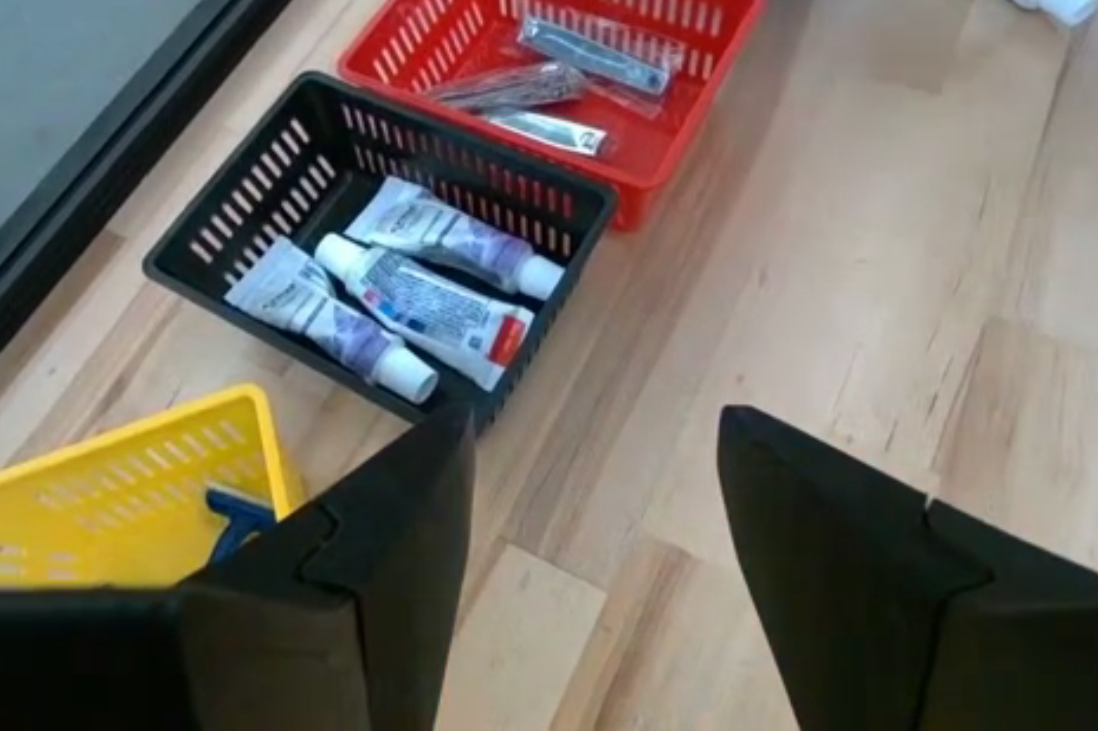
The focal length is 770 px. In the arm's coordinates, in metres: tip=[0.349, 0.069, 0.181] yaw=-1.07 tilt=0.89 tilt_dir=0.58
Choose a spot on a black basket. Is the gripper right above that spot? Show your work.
Black basket: at (278, 199)
Going straight down, the gripper lands at: (613, 638)
Offset right in the picture ≈ -0.137 m
Offset up in the picture ≈ 0.176 m
Picture right, in the arm's axes = (cos(yaw), sin(yaw)) = (cos(-1.07), sin(-1.07)) = (0.480, -0.877)
Picture up, in the arm's axes = (-sin(yaw), cos(yaw)) = (0.877, 0.480)
Move = offset right * picture right + offset up * picture up = -0.137 * (0.480, -0.877) + 0.176 * (0.877, 0.480) = (0.089, 0.205) m
Goal = tip + move = (0.349, 0.069) + (0.089, 0.205) = (0.438, 0.274) m
Distance to move = sqrt(0.089^2 + 0.205^2) = 0.223 m
Lined up (within 0.02 m)? 0.223 >= 0.02, so no
